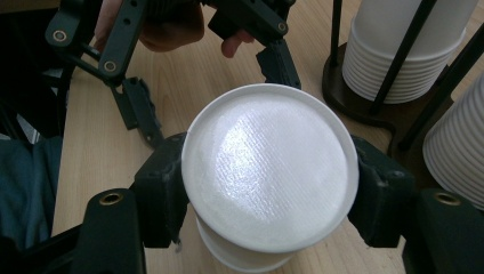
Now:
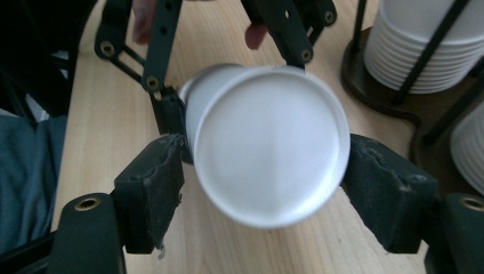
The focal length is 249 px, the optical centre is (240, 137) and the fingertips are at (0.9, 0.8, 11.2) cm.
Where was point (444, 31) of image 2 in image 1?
[406, 50]
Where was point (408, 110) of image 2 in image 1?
[383, 119]
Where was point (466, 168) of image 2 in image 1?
[436, 170]
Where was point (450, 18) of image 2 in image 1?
[409, 40]
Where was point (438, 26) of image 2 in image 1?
[401, 46]
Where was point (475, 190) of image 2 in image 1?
[445, 190]
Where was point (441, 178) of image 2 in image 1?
[416, 176]
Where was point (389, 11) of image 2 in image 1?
[359, 31]
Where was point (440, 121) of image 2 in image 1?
[411, 128]
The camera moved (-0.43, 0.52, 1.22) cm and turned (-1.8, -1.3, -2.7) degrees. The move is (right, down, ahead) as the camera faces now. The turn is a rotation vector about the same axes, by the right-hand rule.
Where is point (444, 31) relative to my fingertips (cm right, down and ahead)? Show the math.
In image 1: (406, 50)
Lens distortion: small
Without the rotation = (406, 50) rotated by (1.8, 1.3, 2.7) degrees = (420, 48)
Disparity in x = 420 - 444 = -24 px
Pixels from centre = 420 - 240 = 180 px
Depth = (focal length * move right - pixels from centre * move ahead) / disparity = (249 * (-0.43) - 180 * 1.22) / (-24) = (-107.07 - 219.6) / (-24) = -326.67 / (-24) = 13.6 cm
Right of the camera ~ 11.3 cm
Down from the camera ~ -5.9 cm
Offset = (right, down, depth) - fingertips = (11.3, -5.9, 13.6) - (0.9, 0.8, 11.2) = (10.4, -6.7, 2.4) cm
Between the fingers? no
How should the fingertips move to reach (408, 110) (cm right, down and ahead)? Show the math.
In image 1: (383, 119)
Lens distortion: small
Without the rotation = (383, 119) rotated by (1.8, 1.3, 2.7) degrees = (392, 118)
Disparity in x = 392 - 408 = -16 px
Pixels from centre = 392 - 240 = 152 px
Depth = (focal length * move right - pixels from centre * move ahead) / disparity = (249 * (-0.43) - 152 * 1.22) / (-16) = (-107.07 - 185.44) / (-16) = -292.51 / (-16) = 18.3 cm
Right of the camera = (x - centre x) * depth / focal length = (408 - 240) * 18.3 / 249 = 12.3 cm
Down from the camera = (y - centre y) * depth / focal length = (110 - 137) * 18.3 / 249 = -2.0 cm
Offset = (right, down, depth) - fingertips = (12.3, -2.0, 18.3) - (0.9, 0.8, 11.2) = (11.4, -2.8, 7.1) cm
Between the fingers? no
